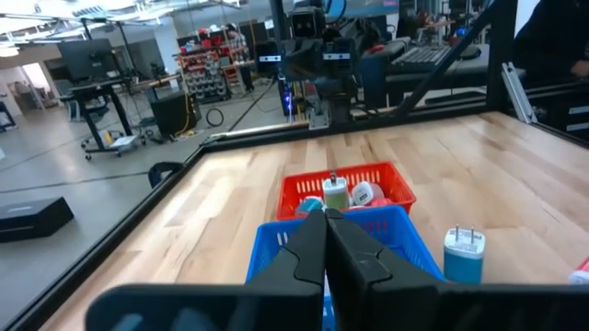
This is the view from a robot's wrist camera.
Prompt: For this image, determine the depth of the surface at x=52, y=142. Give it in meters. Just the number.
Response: 4.929

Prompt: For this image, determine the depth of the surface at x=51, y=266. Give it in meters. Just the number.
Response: 1.969

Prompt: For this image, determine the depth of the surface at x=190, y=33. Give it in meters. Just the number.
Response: 4.580

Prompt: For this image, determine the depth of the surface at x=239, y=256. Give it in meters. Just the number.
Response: 0.370

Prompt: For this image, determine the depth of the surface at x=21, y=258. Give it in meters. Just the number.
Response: 2.116

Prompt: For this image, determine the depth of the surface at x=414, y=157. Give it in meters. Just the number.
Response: 0.540

